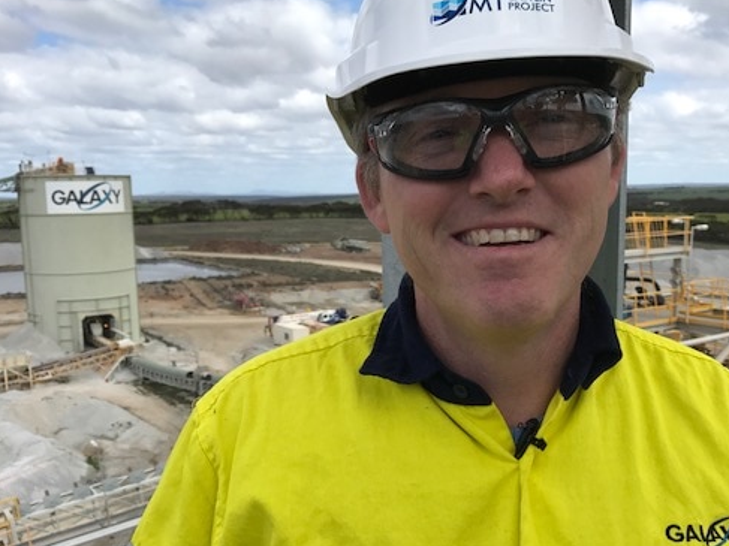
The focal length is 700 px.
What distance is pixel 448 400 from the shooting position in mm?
1918

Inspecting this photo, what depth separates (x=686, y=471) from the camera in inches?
75.2

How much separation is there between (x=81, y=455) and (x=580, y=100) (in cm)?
1972

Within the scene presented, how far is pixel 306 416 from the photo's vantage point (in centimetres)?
200

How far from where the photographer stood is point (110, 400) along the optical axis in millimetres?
23385

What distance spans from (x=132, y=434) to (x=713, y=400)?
20.6m

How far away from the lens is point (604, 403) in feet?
6.56

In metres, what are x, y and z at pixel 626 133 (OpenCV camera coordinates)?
(0.92, -0.49, 2.44)

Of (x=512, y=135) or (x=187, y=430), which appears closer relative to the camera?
(x=512, y=135)

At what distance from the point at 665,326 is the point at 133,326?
2216 cm

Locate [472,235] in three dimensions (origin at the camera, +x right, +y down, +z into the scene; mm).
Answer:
(271, -94, 1757)

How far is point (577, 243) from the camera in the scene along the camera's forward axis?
1792mm

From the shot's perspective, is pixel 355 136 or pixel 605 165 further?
pixel 355 136

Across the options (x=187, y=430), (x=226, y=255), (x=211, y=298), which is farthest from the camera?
(x=226, y=255)

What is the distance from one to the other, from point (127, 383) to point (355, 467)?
25.4 m

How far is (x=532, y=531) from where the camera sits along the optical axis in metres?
1.76

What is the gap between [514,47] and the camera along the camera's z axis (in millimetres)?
1802

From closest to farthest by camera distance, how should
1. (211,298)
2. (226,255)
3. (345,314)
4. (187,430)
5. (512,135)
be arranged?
1. (512,135)
2. (187,430)
3. (345,314)
4. (211,298)
5. (226,255)

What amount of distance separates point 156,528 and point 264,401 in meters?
0.46

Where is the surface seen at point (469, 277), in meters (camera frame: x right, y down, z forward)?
(0.26, 0.01, 1.75)

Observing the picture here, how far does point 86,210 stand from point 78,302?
3696 mm

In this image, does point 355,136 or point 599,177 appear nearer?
point 599,177

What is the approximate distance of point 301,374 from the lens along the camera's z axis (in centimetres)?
212
